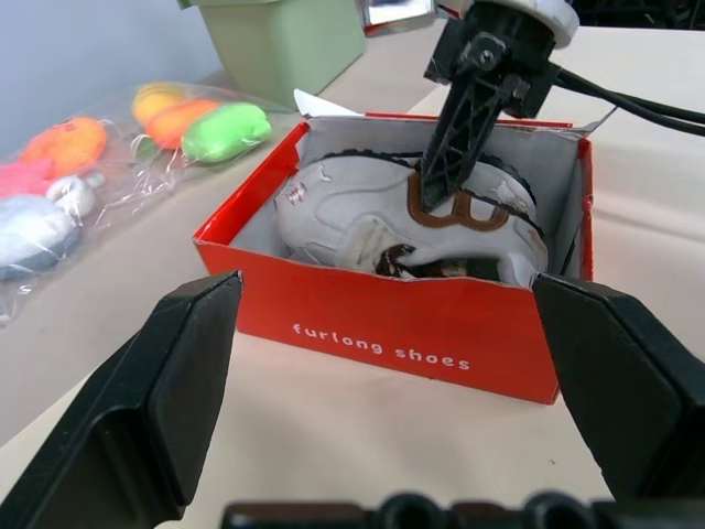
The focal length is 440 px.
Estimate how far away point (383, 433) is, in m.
0.217
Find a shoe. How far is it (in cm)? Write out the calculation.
Position in the image: (350, 214)
Edges: (275, 204), (535, 224)
Size in the image = √((535 − 275)² + (224 − 204)²) = 261 px
Physical size ≈ 14.9 cm
Depth = focal length × physical size / size in the image = 440 × 14.9 / 261 = 25.1 cm
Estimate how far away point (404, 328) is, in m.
0.210
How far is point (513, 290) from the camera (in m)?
0.172
